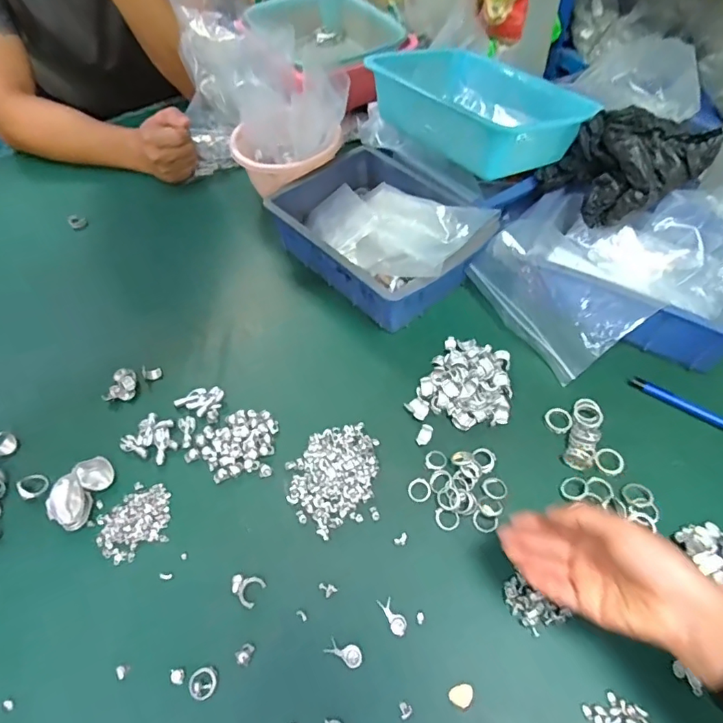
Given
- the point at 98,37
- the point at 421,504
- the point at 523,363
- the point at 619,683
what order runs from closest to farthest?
the point at 619,683 → the point at 421,504 → the point at 523,363 → the point at 98,37

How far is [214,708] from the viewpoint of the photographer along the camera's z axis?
37.8 cm

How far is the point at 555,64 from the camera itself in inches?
83.87

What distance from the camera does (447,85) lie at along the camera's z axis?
2.387 ft

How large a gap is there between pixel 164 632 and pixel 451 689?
0.763 ft

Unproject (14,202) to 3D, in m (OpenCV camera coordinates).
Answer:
(-0.512, -0.234, 0.743)

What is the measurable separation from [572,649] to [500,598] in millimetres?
61

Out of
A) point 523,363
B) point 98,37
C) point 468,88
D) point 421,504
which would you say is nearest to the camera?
point 421,504

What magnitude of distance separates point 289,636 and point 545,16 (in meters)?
0.795

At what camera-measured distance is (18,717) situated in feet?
1.255

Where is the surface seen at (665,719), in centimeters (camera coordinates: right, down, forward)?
(21.5, 25.4, 35.7)

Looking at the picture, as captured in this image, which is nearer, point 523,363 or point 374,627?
point 374,627

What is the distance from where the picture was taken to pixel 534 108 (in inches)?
26.09

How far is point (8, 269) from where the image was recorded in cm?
66.9

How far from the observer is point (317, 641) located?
39.9cm

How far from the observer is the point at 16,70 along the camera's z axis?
77.9 cm

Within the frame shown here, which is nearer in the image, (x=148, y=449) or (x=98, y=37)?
(x=148, y=449)

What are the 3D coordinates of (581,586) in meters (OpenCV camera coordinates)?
(0.153, 0.157, 0.351)

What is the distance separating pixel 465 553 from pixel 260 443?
21.7cm

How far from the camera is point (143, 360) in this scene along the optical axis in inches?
22.58

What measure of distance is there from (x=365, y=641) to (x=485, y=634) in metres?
0.094

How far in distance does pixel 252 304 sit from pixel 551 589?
0.438m

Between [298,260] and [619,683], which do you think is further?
[298,260]
